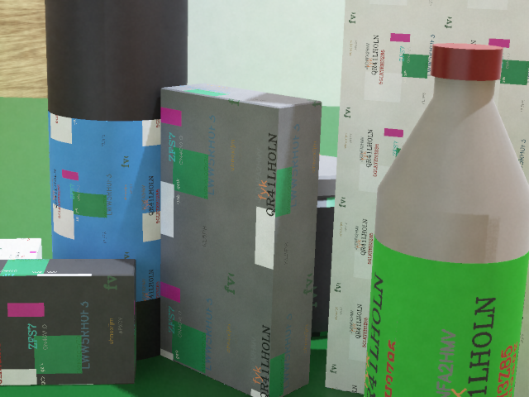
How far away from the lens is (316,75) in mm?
3640

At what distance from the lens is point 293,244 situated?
508 millimetres

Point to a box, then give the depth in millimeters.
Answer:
(238, 234), 512 millimeters

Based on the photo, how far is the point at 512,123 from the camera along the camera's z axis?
47.1 cm

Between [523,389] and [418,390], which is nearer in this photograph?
[418,390]

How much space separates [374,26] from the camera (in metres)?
0.482

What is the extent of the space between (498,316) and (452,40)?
16.0cm

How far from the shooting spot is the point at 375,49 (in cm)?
48.5

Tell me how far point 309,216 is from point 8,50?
3898mm

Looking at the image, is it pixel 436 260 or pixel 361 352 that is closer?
pixel 436 260

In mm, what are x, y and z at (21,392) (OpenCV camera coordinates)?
(-143, 114, 525)

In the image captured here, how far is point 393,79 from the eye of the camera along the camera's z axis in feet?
1.594

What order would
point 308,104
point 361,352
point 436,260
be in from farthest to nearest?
point 361,352
point 308,104
point 436,260

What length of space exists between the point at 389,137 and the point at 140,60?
15.3 cm

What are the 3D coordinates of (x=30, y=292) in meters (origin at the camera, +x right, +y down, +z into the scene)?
(-0.136, 0.054, 0.518)

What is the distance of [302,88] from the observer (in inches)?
145.13

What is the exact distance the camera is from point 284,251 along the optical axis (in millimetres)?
503

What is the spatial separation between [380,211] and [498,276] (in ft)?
0.190
